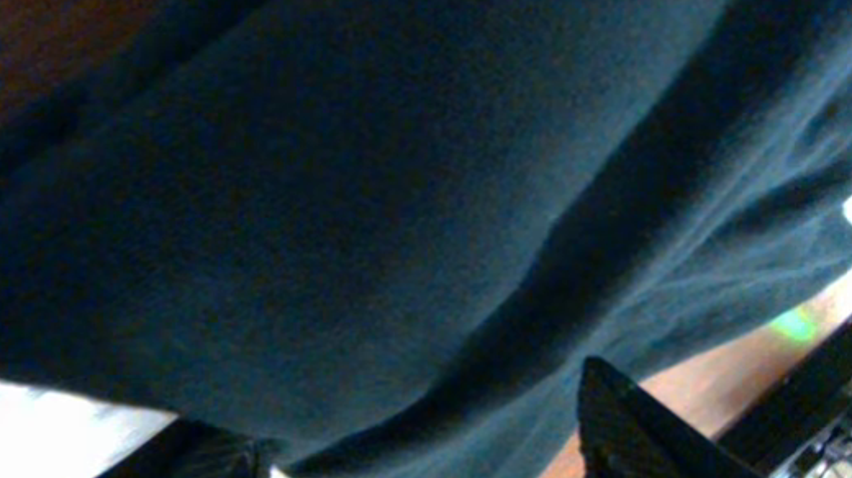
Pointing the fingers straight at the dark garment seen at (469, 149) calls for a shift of 7 mm right and 42 mm up.
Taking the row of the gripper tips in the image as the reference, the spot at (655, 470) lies below it.
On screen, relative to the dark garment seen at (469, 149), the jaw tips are lower.
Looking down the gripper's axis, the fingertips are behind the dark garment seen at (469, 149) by 8 mm.
